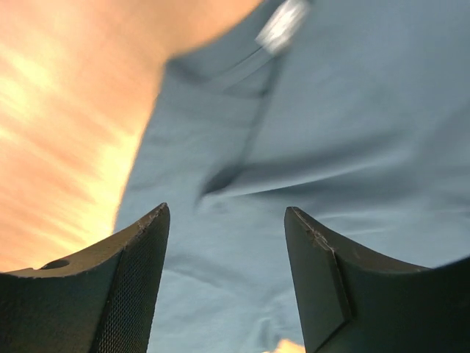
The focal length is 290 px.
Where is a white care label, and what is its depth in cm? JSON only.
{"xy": [275, 37], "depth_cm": 20.0}
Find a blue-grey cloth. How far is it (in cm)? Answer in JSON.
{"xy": [345, 128], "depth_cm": 24.0}
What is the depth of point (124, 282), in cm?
8.6
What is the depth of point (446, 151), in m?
0.27
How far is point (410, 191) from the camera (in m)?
0.28
